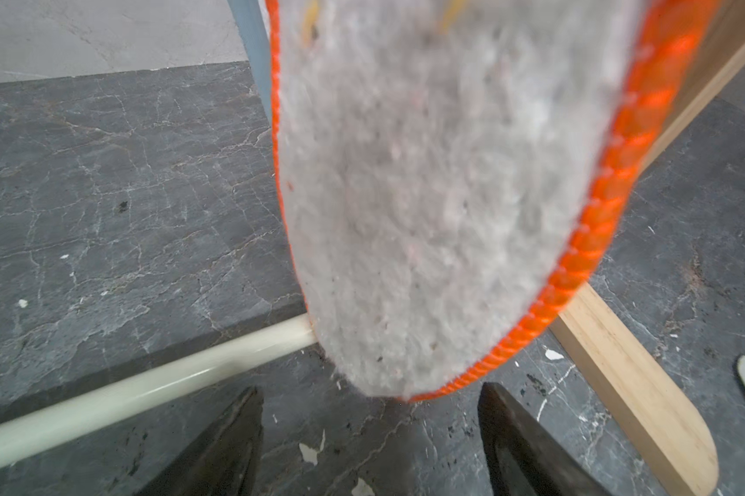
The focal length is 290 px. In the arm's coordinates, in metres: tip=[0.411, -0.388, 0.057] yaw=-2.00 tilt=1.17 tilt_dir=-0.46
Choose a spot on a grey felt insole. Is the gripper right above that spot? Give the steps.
Grey felt insole: pixel (430, 196)
Spot straight below the gripper: (365, 430)
Error right in the picture ≈ 0.005 m
Error up in the picture ≈ 0.016 m
Picture right, in the arm's axes = (cos(yaw), sin(yaw)) = (cos(-2.00), sin(-2.00)) = (-0.416, -0.909)
Picture up, in the arm's axes = (-sin(yaw), cos(yaw)) = (0.909, -0.416)
Move = error right × picture right + error up × picture up = 0.005 × (-0.416, -0.909) + 0.016 × (0.909, -0.416) = (0.012, -0.011) m
Goal = tip + move = (0.411, -0.388) + (0.012, -0.011) = (0.423, -0.399) m
Distance to move = √(0.012² + (-0.011)²) = 0.016 m
Lined up (within 0.02 m)? 0.016 < 0.02, so yes
